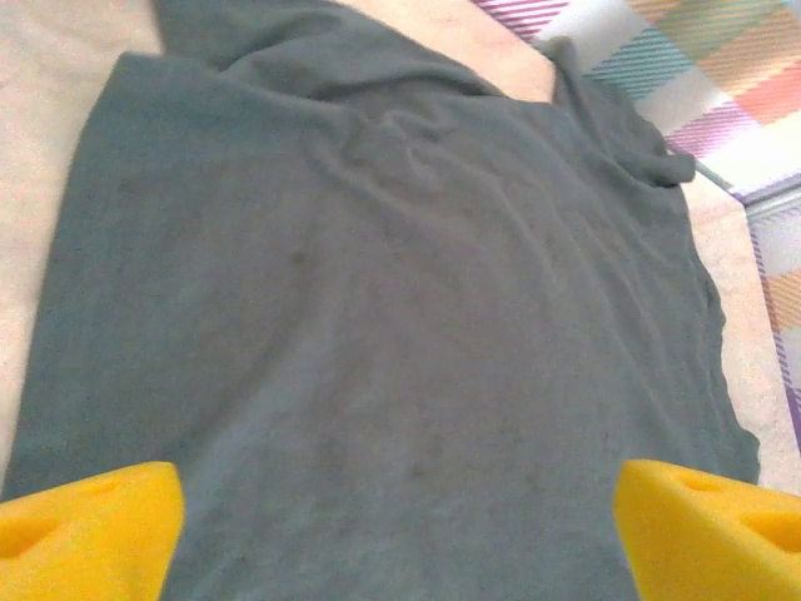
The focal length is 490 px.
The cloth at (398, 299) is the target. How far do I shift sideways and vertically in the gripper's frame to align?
right: 3 millimeters and down: 67 millimeters
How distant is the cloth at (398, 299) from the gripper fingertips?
approx. 230 millimeters
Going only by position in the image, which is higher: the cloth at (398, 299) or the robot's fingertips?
the cloth at (398, 299)
